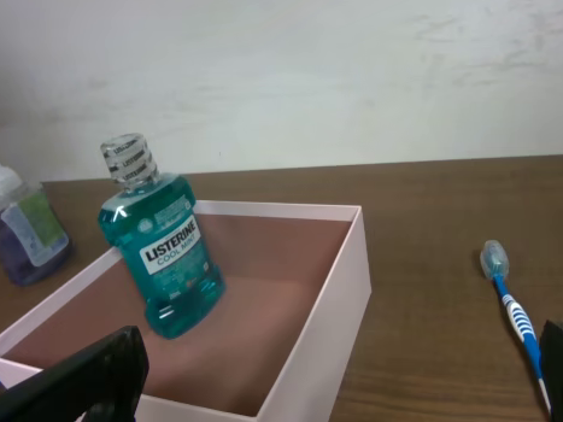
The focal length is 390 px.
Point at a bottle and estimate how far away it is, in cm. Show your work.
Location: (147, 218)
Edge pixels: (120, 250), (193, 213)
Apparent size = √((193 − 120)² + (250 − 213)²) = 82 px
Real size ≈ 6.2 cm
Depth = focal length × real size / apparent size = 390 × 6.2 / 82 = 29.5 cm
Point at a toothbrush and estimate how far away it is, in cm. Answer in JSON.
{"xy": [493, 253], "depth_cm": 35.8}
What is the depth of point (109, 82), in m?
0.651
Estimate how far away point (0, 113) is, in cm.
72.6
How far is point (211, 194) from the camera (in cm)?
61.8
